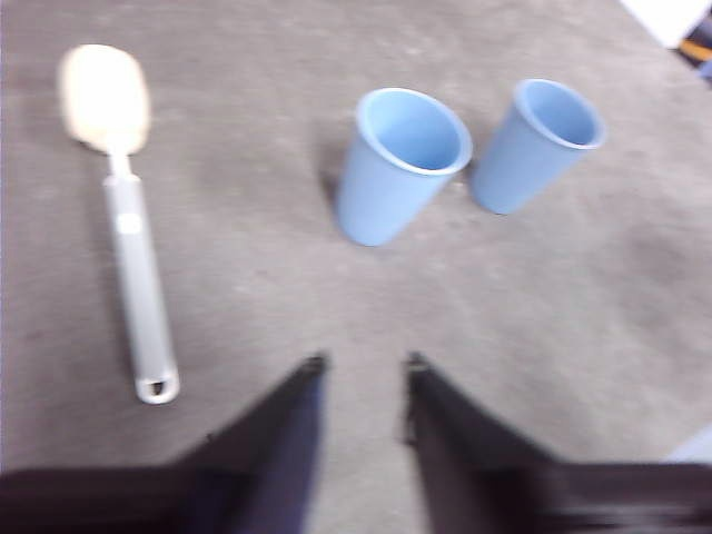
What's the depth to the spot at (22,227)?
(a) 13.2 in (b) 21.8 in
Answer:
a
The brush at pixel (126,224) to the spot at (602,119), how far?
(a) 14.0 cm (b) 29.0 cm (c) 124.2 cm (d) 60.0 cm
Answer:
d
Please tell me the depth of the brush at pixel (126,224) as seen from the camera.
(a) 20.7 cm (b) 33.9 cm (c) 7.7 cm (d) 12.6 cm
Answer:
b
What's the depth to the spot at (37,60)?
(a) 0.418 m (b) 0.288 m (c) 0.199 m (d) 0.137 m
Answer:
a
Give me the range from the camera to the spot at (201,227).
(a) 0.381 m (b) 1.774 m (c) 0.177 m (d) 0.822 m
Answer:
a
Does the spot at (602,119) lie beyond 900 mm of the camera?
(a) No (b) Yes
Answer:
a
